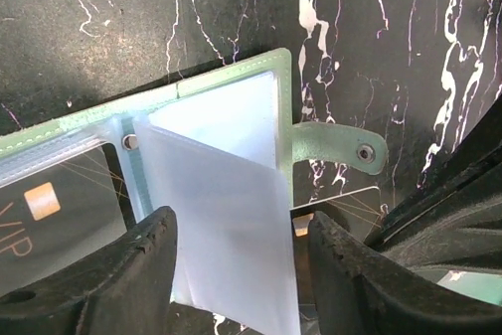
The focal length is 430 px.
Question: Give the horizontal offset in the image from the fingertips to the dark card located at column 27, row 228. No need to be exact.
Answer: Close to 7 cm to the left.

